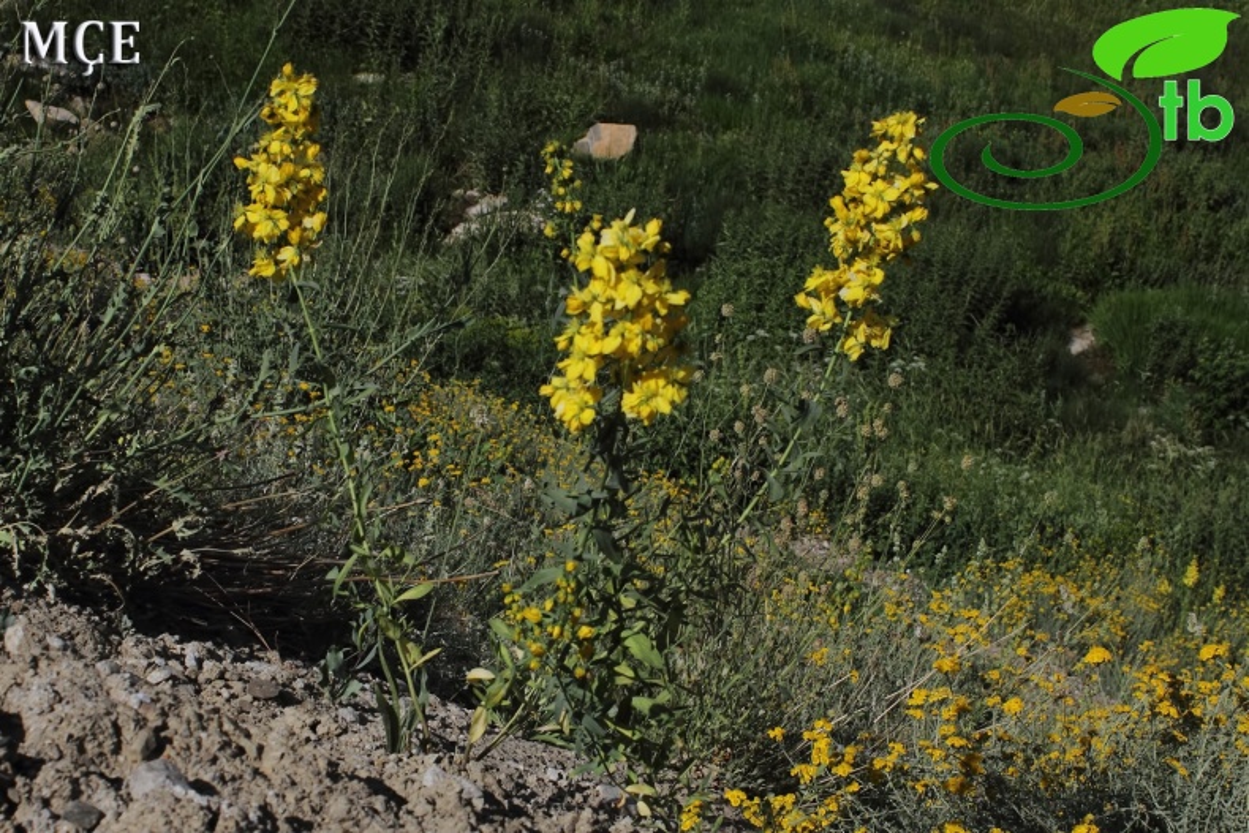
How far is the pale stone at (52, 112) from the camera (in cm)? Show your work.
Edge pixels: (26, 108), (79, 122)
Actual size ≈ 31.2 cm
Size in the image = √((79 - 26)² + (122 - 108)²) = 55 px
Focal length ≈ 1270 px
Distance = focal length × actual size / size in the image = 1270 × 31.2 / 55 = 720.4 cm
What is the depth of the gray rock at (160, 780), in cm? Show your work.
Edge pixels: (128, 783), (188, 782)
Actual size ≈ 9.4 cm
Size in the image = √((188 - 128)² + (783 - 782)²) = 60 px
Distance = focal length × actual size / size in the image = 1270 × 9.4 / 60 = 199.0 cm
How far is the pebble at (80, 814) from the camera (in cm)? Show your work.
Edge pixels: (67, 805), (97, 825)
Actual size ≈ 5.5 cm
Size in the image = √((97 - 67)² + (825 - 805)²) = 36 px
Distance = focal length × actual size / size in the image = 1270 × 5.5 / 36 = 194.0 cm
